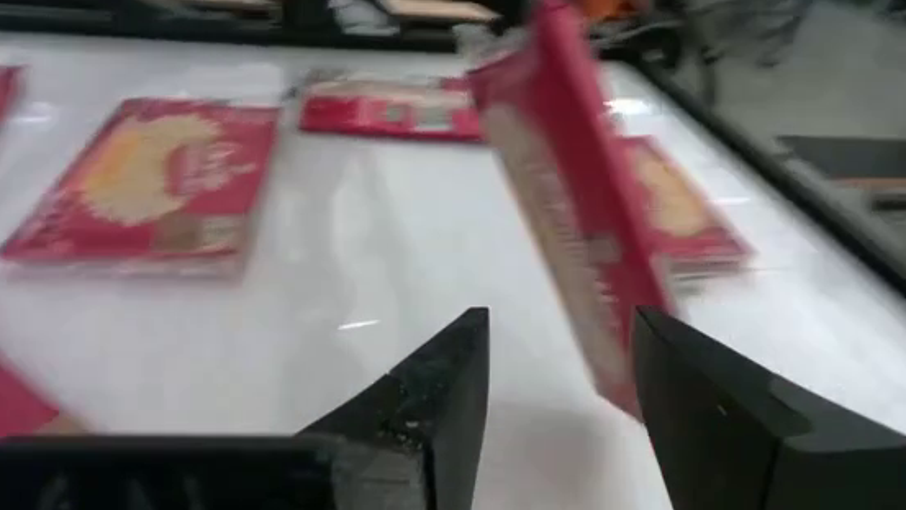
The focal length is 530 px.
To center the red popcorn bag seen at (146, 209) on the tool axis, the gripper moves 204 mm left and 29 mm down.
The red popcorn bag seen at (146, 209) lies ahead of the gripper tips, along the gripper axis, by 171 mm.
